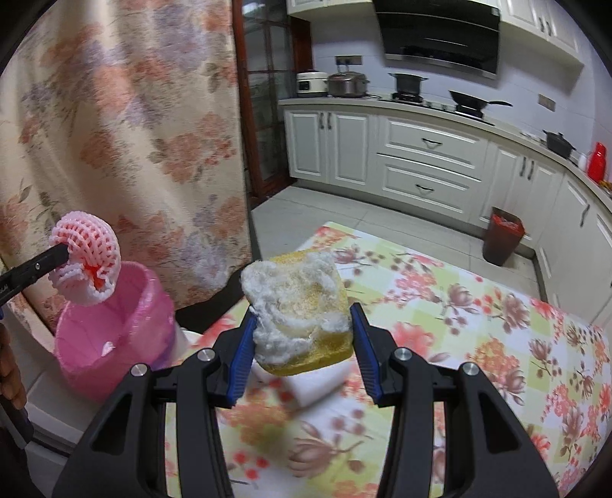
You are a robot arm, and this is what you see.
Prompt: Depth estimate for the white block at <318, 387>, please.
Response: 0.20 m.

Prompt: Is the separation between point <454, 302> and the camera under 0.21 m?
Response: No.

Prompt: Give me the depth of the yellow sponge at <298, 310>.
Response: 0.11 m.

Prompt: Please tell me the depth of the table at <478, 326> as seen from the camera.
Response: 0.28 m.

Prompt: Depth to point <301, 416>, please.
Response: 0.22 m.

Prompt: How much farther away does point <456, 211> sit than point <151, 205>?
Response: 0.96 m.

